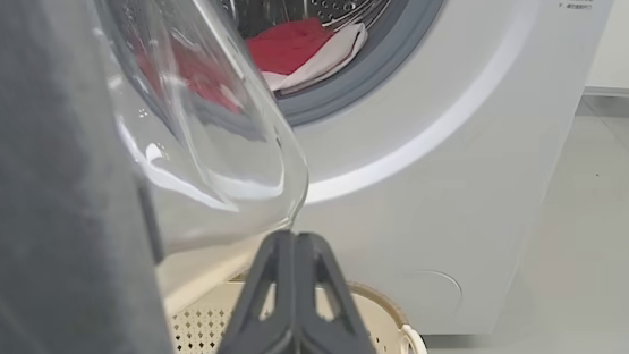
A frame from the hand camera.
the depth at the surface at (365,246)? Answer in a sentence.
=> The distance from the camera to the surface at (365,246) is 547 mm.
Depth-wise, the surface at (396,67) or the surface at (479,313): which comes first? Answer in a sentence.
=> In the depth comparison of the surface at (396,67) and the surface at (479,313), the closer one is the surface at (396,67).
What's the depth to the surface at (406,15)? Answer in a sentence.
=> From the lens, the surface at (406,15) is about 430 mm away.
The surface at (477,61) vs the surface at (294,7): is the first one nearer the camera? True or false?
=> True.
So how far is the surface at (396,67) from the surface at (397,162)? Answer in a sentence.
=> distance from the surface at (396,67) to the surface at (397,162) is roughly 86 mm
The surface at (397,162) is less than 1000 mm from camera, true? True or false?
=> True.
